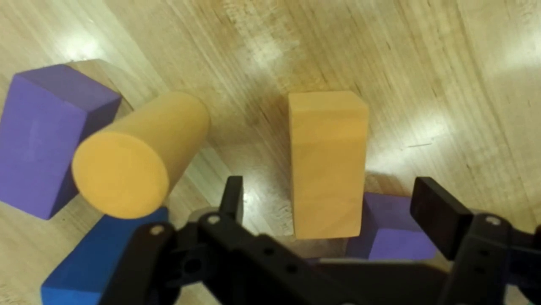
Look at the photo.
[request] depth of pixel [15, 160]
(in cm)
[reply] 16.3 centimetres
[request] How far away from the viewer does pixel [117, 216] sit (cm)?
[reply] 12.7 centimetres
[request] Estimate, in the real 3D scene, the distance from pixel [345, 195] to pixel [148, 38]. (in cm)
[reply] 14.0 centimetres
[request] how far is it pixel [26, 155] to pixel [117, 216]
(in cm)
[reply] 7.6 centimetres
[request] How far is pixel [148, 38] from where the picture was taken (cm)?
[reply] 17.6 centimetres
